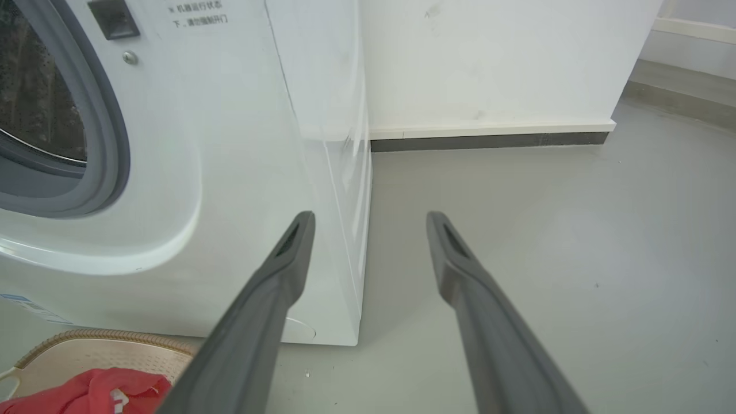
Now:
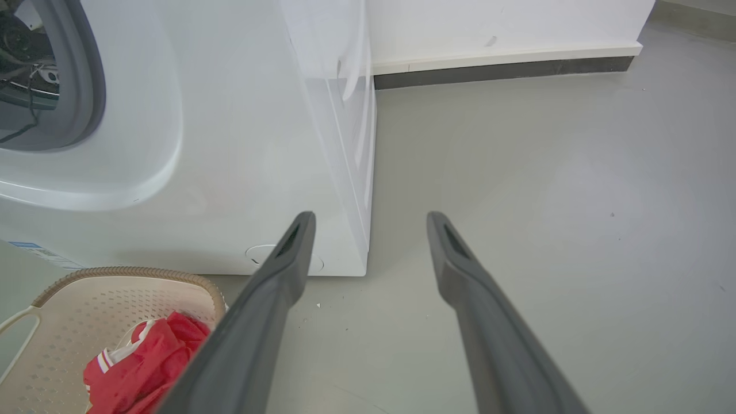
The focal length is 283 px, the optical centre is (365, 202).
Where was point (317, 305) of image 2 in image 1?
[308, 373]
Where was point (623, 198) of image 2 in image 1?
[608, 267]
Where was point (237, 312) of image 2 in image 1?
on the gripper
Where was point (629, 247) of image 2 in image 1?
[618, 317]
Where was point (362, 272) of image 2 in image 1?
[354, 342]
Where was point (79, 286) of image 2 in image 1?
[65, 346]
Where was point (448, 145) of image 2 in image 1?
[441, 209]
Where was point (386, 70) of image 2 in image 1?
[382, 136]
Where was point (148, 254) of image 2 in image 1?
[139, 314]
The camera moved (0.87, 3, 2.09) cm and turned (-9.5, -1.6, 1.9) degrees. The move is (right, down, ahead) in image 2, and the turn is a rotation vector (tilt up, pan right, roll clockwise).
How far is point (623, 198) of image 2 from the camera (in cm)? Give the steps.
Match in image 1: (608, 267)
Lens distortion: too large to triangulate
Depth ≈ 51.6 cm
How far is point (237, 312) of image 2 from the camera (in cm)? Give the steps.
Match in image 1: it moves with the camera, so can't triangulate
Depth ≈ 6.8 cm
